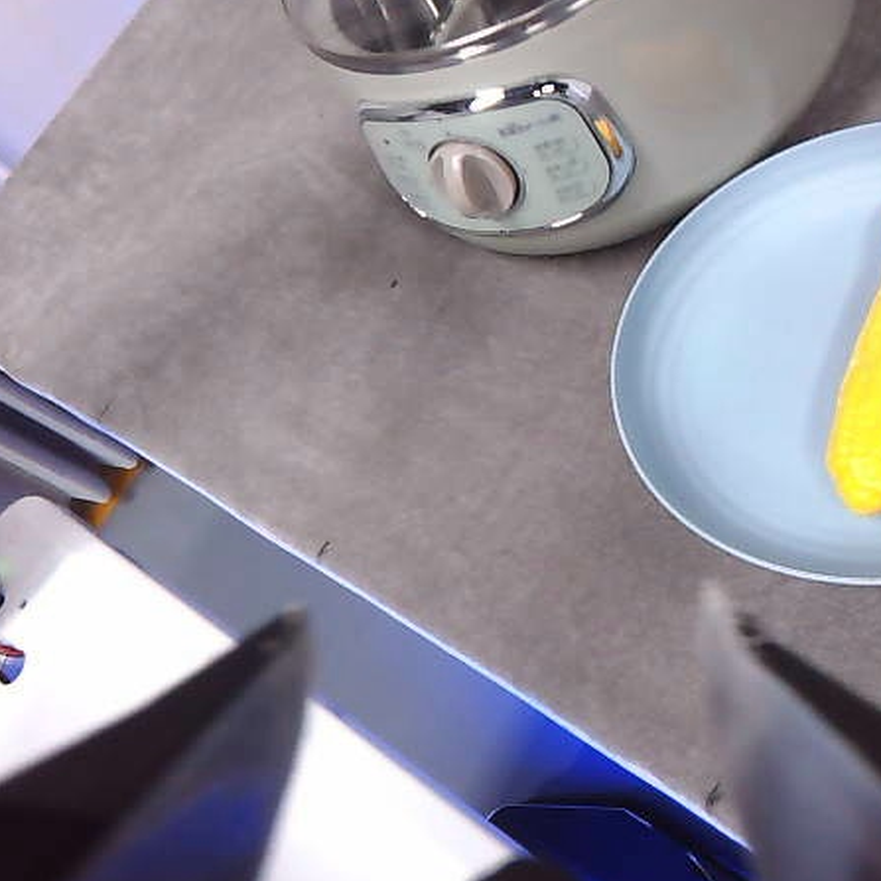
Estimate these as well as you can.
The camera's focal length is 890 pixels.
(1) Name the horizontal direction in the image that the lid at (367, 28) should be moved to align with the gripper. Return JSON.
Solution: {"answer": "right"}
(2) Should the lid go down or up in the frame in order to reach the plate at (747, 304)? Return JSON.
Solution: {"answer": "down"}
(3) Which way along the image's horizontal axis does the plate at (747, 304) need to go to meet the lid? Reply with left or right. Return JSON.
Solution: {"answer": "left"}
